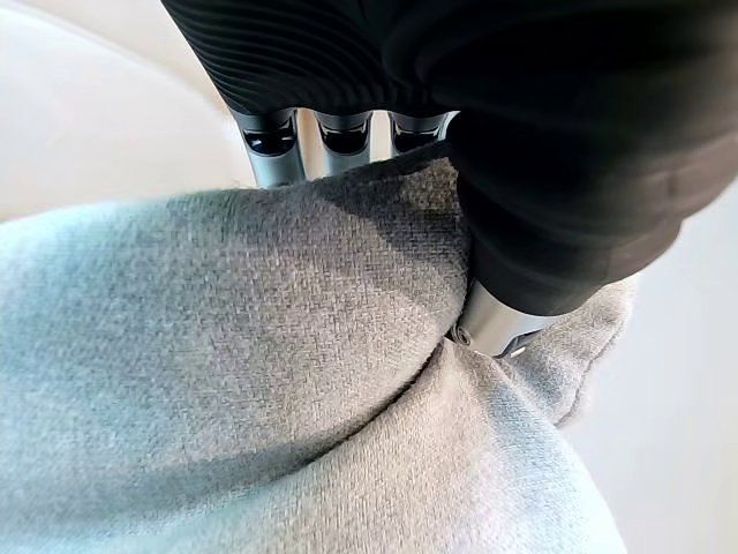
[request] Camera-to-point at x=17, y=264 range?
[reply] Its depth is about 7.6 cm.
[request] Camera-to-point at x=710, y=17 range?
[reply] Its depth is about 3.7 cm.
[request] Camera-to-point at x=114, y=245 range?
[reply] Its depth is about 7.4 cm.
